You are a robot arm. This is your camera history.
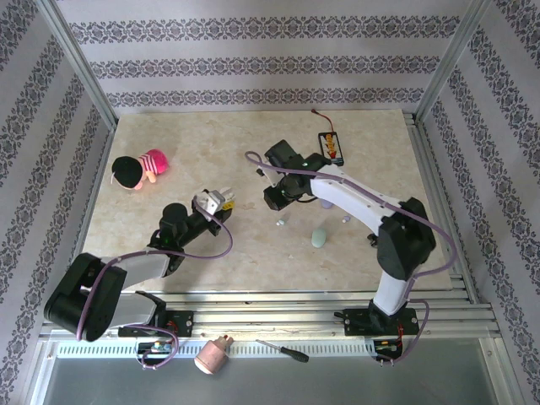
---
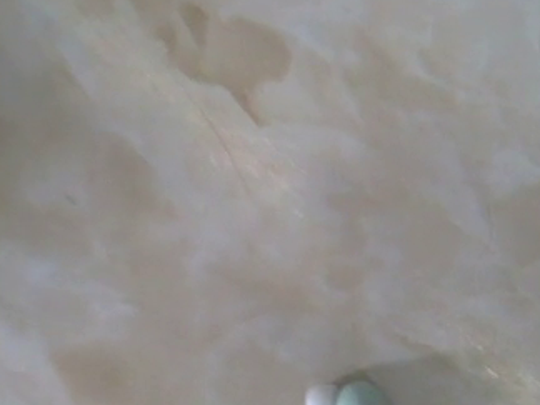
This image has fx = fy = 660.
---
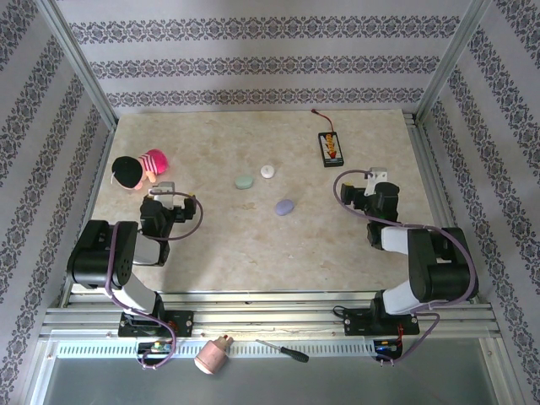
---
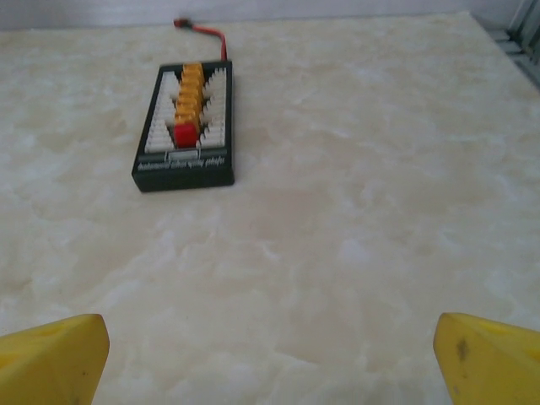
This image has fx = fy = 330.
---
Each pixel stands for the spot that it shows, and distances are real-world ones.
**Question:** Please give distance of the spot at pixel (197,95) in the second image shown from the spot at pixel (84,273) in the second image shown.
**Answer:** Somewhere around 7 cm.

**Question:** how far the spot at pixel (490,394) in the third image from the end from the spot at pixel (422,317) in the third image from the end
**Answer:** About 3 cm, straight-line.

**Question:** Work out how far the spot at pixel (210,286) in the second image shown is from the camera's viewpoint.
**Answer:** Its depth is about 21 cm.

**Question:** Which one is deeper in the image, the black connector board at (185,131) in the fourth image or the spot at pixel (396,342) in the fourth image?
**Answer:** The more distant is the black connector board at (185,131) in the fourth image.

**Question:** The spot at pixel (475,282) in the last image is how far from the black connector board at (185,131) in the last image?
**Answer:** It comes to 21 cm.

